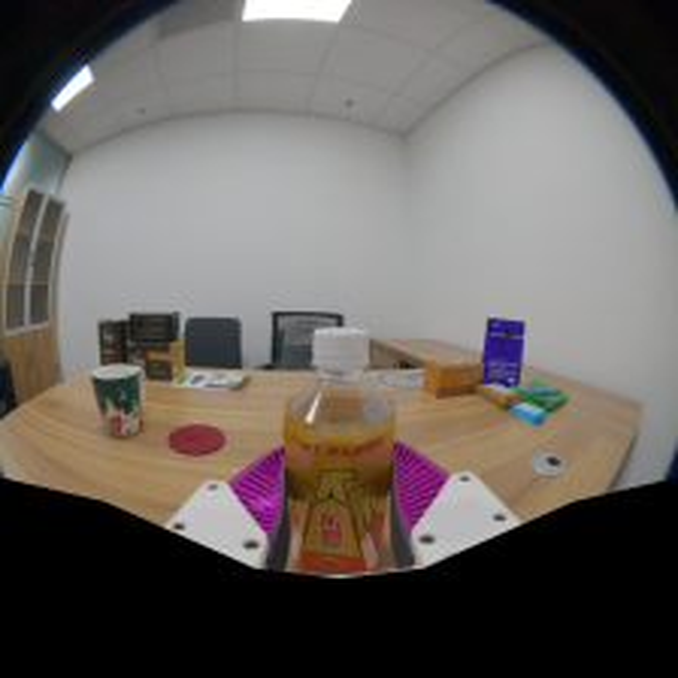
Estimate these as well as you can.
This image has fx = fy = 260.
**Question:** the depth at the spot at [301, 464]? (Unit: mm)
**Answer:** ~109 mm.

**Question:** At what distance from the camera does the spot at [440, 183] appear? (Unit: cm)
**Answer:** ~157.1 cm.

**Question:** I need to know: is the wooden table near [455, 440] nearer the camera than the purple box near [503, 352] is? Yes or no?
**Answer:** Yes.

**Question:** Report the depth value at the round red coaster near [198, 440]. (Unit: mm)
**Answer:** ~312 mm.

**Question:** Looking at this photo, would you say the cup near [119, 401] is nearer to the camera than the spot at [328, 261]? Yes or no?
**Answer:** Yes.

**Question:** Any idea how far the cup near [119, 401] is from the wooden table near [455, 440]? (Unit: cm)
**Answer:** ~50.9 cm.

